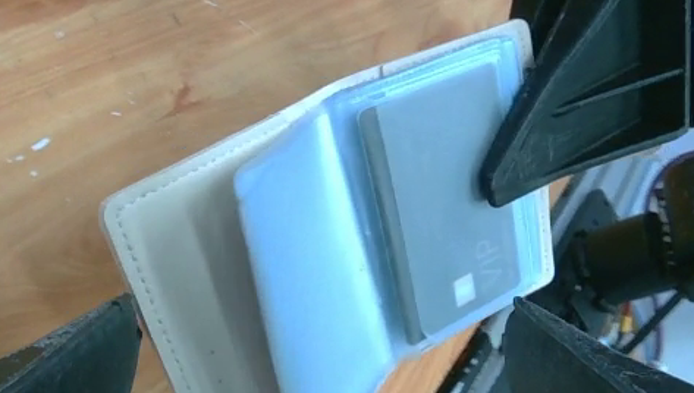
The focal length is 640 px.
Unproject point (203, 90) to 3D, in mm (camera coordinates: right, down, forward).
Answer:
(-71, -52, 315)

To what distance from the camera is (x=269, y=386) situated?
0.548ft

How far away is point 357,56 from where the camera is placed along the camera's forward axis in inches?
16.35

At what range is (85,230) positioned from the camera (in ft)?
0.809

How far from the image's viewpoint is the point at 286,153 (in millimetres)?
162

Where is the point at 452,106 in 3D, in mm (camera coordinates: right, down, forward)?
(33, -28, 201)

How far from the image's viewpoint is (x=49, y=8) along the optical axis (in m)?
0.272

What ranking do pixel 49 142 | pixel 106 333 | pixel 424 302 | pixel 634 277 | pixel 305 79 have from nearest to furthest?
pixel 106 333
pixel 424 302
pixel 49 142
pixel 305 79
pixel 634 277

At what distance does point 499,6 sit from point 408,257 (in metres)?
0.456

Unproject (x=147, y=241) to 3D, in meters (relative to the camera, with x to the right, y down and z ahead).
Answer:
(-0.045, 0.010, 0.142)

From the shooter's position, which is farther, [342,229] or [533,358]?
[342,229]

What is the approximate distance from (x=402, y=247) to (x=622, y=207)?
0.485 metres

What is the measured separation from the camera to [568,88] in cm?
21.4

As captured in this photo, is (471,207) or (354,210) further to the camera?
(471,207)

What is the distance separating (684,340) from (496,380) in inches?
12.55

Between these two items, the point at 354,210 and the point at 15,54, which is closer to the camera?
the point at 354,210

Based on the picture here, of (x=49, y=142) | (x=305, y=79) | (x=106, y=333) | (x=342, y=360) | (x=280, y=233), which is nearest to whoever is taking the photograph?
(x=106, y=333)

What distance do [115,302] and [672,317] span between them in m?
0.609

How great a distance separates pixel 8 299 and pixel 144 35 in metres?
0.143

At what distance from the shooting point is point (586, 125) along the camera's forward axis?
22.3 centimetres

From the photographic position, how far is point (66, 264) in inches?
9.29

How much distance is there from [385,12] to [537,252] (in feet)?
0.888

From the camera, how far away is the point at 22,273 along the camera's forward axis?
0.735 ft
